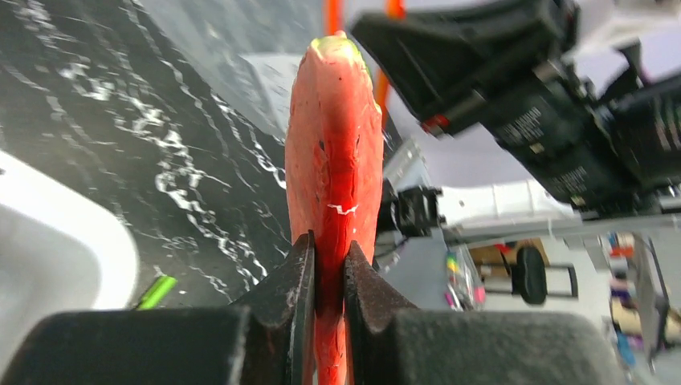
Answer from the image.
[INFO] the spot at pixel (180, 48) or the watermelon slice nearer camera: watermelon slice
